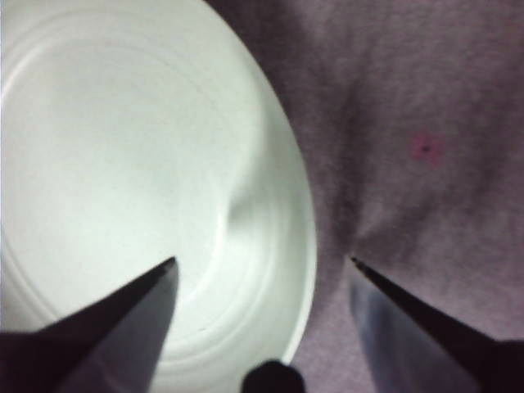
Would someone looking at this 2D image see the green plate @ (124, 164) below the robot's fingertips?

no

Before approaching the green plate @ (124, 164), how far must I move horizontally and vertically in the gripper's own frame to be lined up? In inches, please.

left by 2.6 inches, then up by 1.0 inches

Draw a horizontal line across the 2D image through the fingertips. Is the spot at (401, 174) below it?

no

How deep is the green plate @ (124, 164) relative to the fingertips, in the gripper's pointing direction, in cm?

about 4.8 centimetres

